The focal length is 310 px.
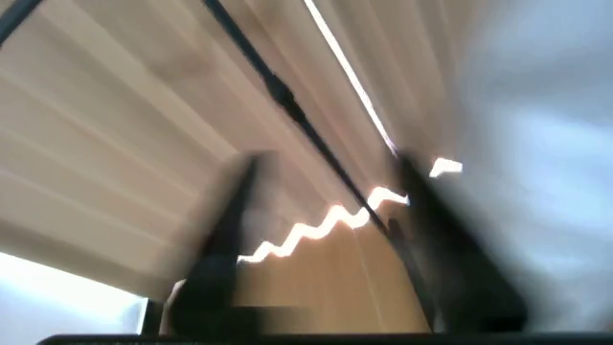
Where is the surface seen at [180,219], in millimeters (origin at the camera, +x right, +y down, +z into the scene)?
(-444, 176, 1134)

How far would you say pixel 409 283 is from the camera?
1.010 meters

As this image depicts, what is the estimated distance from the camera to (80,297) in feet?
4.236

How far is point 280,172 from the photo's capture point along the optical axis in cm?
105.9

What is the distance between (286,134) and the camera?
930mm

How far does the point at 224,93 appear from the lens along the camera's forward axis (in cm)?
82.5

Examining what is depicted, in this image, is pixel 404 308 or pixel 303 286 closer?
pixel 404 308

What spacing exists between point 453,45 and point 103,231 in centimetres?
128.3

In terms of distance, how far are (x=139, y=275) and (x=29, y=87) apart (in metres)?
0.960

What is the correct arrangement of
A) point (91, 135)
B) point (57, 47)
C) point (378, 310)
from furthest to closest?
point (378, 310) → point (91, 135) → point (57, 47)

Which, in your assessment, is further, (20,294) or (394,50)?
(20,294)

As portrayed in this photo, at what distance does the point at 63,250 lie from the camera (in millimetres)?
1187

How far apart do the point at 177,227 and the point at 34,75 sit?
648 mm

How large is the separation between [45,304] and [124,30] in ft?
3.731

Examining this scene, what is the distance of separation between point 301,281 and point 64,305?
0.947m

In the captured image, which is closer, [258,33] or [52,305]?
[258,33]

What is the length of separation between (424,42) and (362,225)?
0.694 meters

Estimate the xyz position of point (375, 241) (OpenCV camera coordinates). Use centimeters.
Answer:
(26.8, 26.0, 115.1)

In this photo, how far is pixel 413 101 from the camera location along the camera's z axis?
905 millimetres

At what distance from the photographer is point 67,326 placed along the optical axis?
121.3 centimetres

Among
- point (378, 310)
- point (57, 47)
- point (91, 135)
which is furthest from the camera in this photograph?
point (378, 310)

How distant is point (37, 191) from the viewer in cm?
94.5

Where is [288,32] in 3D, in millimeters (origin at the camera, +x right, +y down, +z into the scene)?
(-33, -323, 725)
